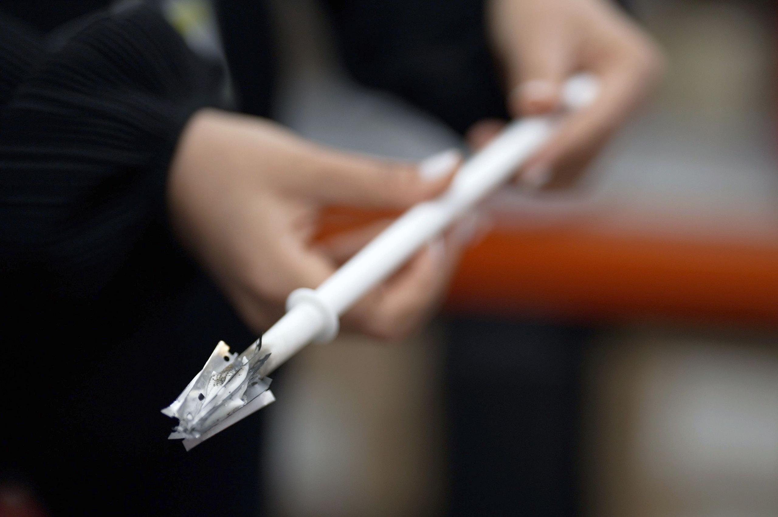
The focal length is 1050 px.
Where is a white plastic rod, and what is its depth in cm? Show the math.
Position in the image: (414, 231)
Endpoints: (262, 368), (593, 79)
Span in the image = √((593 - 262)² + (368 - 79)²) = 439 px
Actual span ≈ 17.0 cm
Distance from the camera = focal length · actual span / span in the image = 1050 · 17.0 / 439 = 40.7 cm
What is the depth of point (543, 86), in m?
0.53
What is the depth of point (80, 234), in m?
0.36
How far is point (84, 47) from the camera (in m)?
0.36
